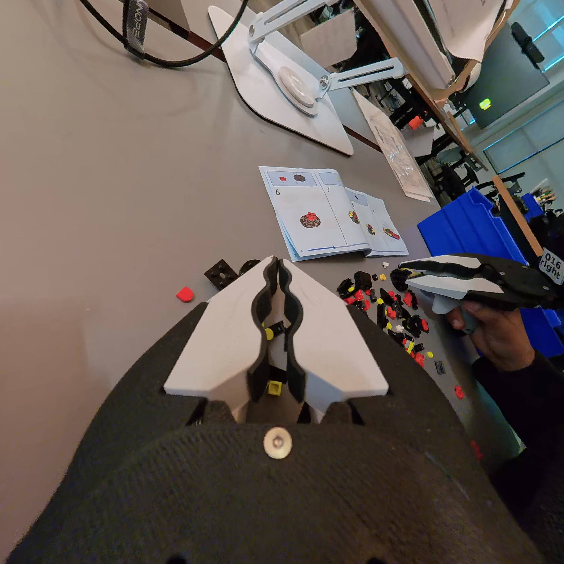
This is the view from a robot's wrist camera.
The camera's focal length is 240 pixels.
In three-dimensional space, how far apart are the spot at pixel (197, 302) and the spot at pixel (469, 329)?
[A] 386 millimetres
[B] 635 millimetres
[C] 235 millimetres
[D] 1044 millimetres
A
Compute the depth of the spot at pixel (145, 83) in camera coordinates.
[A] 56 millimetres
[B] 31 millimetres
[C] 101 millimetres
[D] 182 millimetres
D
How far back from the lens is the spot at pixel (197, 302)?
[A] 144 millimetres
[B] 20 millimetres
[C] 38 millimetres
[D] 74 millimetres
A
what depth is the spot at pixel (21, 364) at
[A] 60 millimetres
[B] 92 millimetres
B
